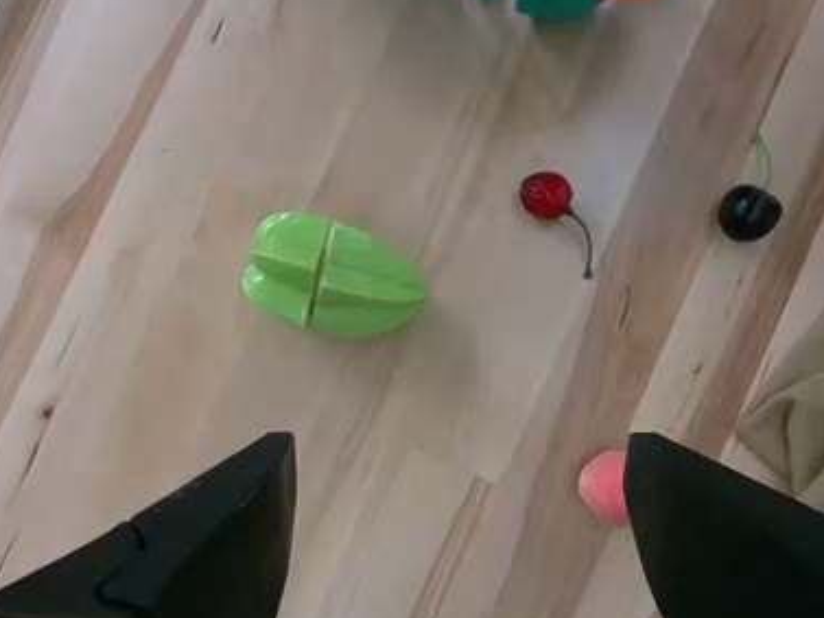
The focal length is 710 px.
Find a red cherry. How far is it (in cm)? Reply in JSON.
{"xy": [545, 191], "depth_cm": 31.7}
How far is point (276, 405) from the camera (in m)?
0.328
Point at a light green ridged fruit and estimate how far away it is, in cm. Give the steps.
Position in the image: (331, 282)
Edge pixels: (252, 249), (415, 312)
Size in the image = √((415 - 252)² + (312 - 249)²) = 175 px
Physical size ≈ 7.4 cm
Depth = focal length × physical size / size in the image = 710 × 7.4 / 175 = 30.0 cm
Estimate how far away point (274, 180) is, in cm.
33.2
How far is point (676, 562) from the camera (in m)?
0.091
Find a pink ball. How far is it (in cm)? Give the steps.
Position in the image: (604, 472)
Edge pixels: (599, 455), (604, 521)
Size in the image = √((604 - 599)² + (521 - 455)²) = 66 px
Physical size ≈ 2.8 cm
Depth = focal length × physical size / size in the image = 710 × 2.8 / 66 = 30.1 cm
